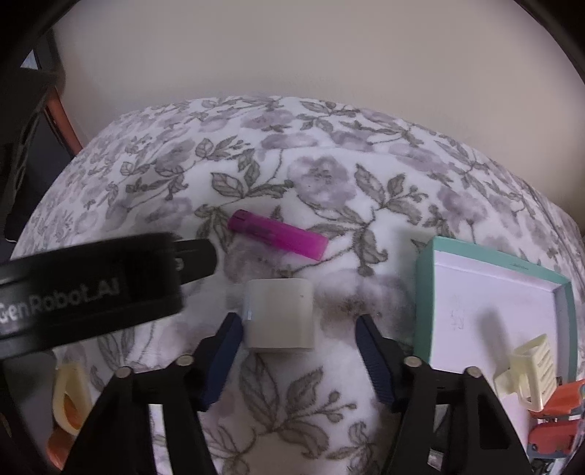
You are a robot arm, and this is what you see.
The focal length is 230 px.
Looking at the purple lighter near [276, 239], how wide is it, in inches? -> 0.8 inches
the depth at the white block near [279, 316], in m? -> 0.122 metres
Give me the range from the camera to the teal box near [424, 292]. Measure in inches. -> 5.1 inches
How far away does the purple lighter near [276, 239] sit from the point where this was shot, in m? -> 0.167 metres
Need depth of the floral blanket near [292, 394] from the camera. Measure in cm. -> 12.2 centimetres
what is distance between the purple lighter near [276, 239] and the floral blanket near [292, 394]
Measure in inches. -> 4.3 inches
